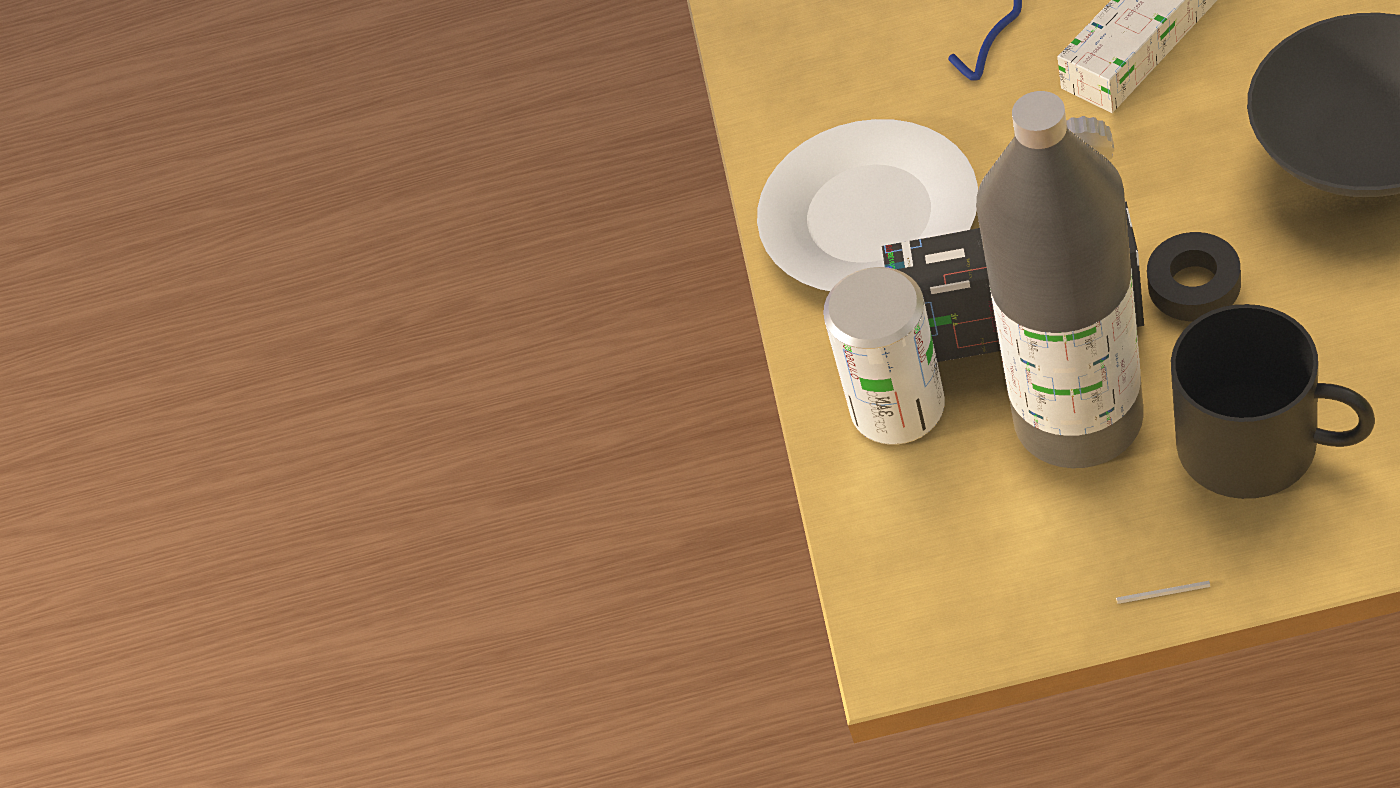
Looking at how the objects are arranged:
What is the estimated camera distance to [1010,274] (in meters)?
1.377

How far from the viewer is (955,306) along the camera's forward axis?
5.095 ft

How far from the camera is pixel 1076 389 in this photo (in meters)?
1.456

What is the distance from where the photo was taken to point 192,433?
281.8 cm

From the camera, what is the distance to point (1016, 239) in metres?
1.349

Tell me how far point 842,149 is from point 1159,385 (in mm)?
318

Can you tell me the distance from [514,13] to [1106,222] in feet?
6.203

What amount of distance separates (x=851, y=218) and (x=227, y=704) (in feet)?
3.942

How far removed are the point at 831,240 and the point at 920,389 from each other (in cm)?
19.5

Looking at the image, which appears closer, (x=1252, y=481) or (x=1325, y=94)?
(x=1252, y=481)

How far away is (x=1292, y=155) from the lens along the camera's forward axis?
1.627m

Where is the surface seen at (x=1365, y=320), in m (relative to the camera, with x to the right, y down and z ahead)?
(0.451, -0.050, 1.551)

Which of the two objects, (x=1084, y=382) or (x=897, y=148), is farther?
(x=897, y=148)

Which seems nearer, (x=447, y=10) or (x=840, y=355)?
(x=840, y=355)

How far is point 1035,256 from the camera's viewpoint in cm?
134.9

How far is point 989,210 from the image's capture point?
4.460ft

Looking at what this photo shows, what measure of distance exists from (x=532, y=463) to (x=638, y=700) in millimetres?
351

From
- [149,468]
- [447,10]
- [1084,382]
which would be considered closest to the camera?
[1084,382]

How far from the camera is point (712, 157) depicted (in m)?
2.899

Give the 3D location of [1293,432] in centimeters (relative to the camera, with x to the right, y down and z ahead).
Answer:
(37.4, 2.4, 144.2)

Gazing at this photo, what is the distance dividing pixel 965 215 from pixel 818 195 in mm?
117

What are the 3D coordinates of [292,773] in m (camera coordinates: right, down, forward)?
(-0.448, 0.417, 2.513)

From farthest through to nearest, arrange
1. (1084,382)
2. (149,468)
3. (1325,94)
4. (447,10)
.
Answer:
1. (447,10)
2. (149,468)
3. (1325,94)
4. (1084,382)
